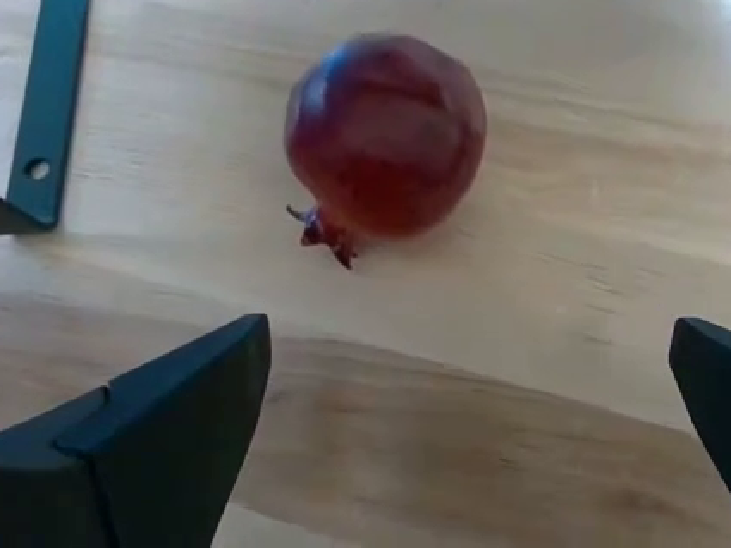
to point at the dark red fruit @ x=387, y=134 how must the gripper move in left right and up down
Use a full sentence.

For a straight-on approach to the dark red fruit @ x=387, y=134, shift the end effector 0.7 inches left and 1.4 inches up.

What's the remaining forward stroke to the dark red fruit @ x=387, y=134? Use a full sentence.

The dark red fruit @ x=387, y=134 lies ahead of the gripper tips, along the gripper axis, by 0.9 inches.

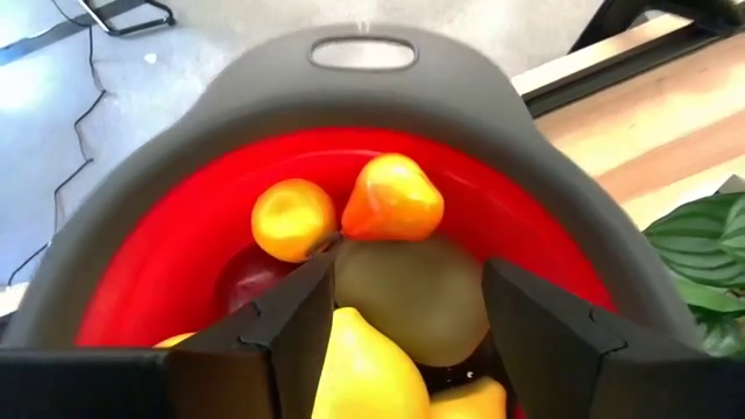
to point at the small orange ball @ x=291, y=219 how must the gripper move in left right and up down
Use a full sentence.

For a straight-on approach to the small orange ball @ x=291, y=219, shift the end effector 1.6 inches left and 0.3 inches up.

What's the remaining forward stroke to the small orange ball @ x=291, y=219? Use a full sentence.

The small orange ball @ x=291, y=219 lies ahead of the gripper tips, along the gripper axis, by 1.1 inches.

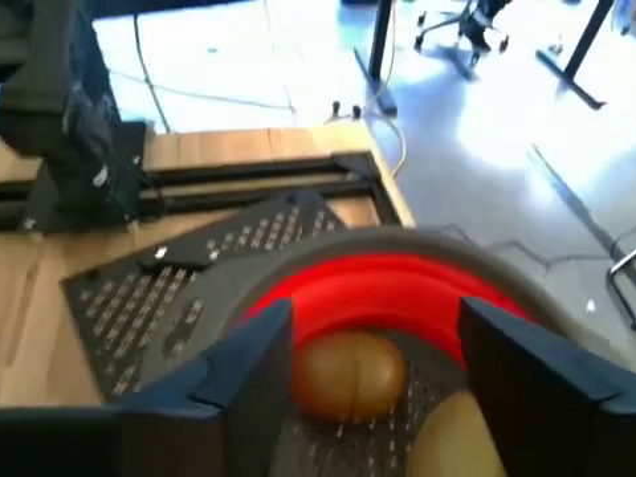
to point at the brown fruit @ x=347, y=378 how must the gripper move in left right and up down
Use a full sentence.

For a straight-on approach to the brown fruit @ x=347, y=378, shift the end effector 0.3 inches left and 4.0 inches down.

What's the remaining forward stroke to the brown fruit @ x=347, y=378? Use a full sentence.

The brown fruit @ x=347, y=378 lies ahead of the gripper tips, along the gripper axis, by 3.9 inches.

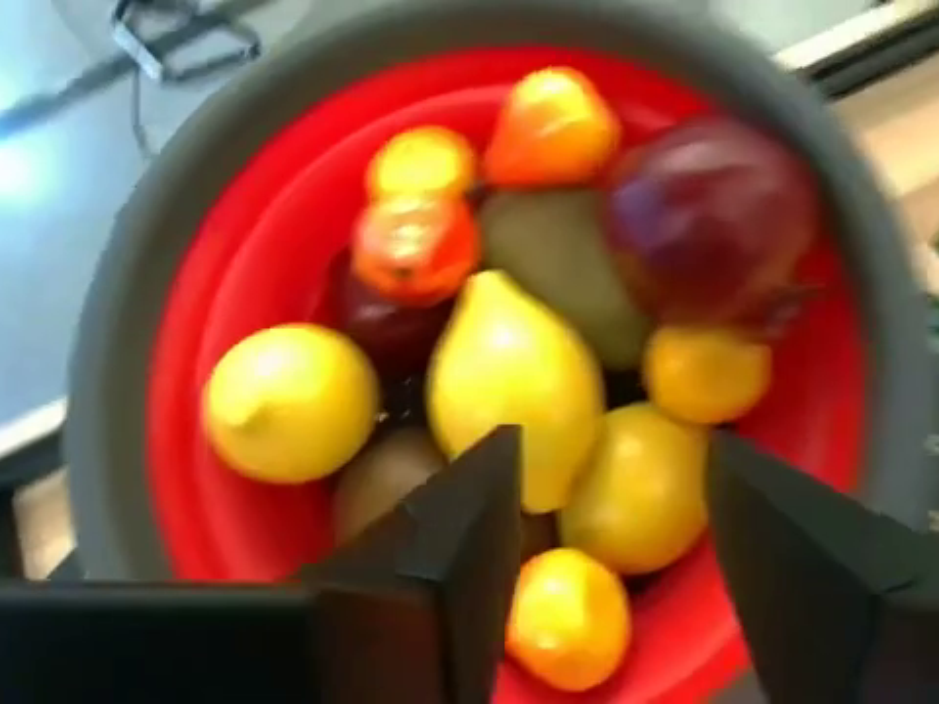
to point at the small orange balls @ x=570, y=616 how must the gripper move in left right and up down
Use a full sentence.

For a straight-on approach to the small orange balls @ x=570, y=616, shift the end effector 0.3 inches left and 2.1 inches down.

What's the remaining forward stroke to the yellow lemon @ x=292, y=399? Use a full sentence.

The yellow lemon @ x=292, y=399 lies ahead of the gripper tips, along the gripper axis, by 1.9 inches.

